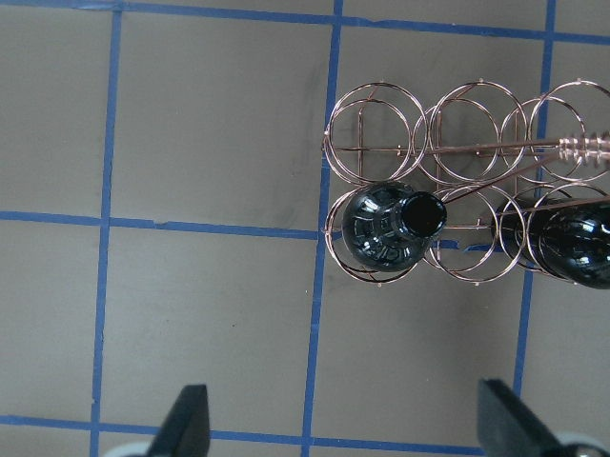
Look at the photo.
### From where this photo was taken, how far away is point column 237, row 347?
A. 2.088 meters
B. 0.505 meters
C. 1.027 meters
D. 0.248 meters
B.

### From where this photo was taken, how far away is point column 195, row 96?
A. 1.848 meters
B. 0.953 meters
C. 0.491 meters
C.

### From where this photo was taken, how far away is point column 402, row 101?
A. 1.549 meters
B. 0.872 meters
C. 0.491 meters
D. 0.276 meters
C.

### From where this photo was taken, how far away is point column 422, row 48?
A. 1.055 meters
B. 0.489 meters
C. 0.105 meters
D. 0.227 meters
B.

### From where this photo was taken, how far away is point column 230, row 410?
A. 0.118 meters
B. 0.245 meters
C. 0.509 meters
C.

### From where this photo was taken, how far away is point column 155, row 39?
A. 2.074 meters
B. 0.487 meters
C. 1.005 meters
B.

